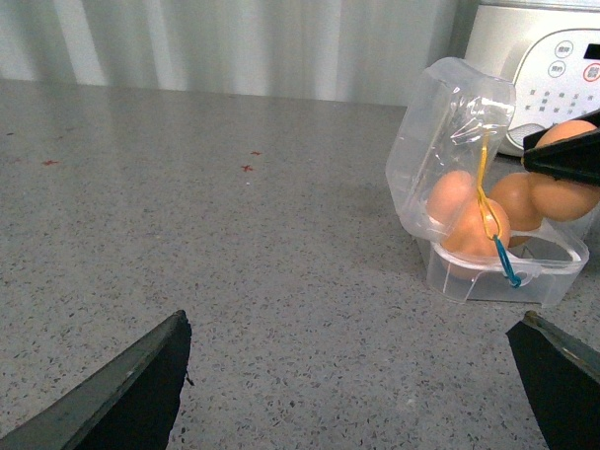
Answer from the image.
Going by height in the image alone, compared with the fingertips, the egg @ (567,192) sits higher.
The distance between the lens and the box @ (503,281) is 25.2 centimetres.
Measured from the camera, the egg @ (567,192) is 23.0 centimetres away.
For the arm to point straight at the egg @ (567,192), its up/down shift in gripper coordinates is 2.0 centimetres down.
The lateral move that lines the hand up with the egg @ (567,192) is 14.0 centimetres right.
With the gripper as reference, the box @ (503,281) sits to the right.
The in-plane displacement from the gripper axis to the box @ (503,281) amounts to 11.3 centimetres right and 7.8 centimetres down.
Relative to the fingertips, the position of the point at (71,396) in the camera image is lower.
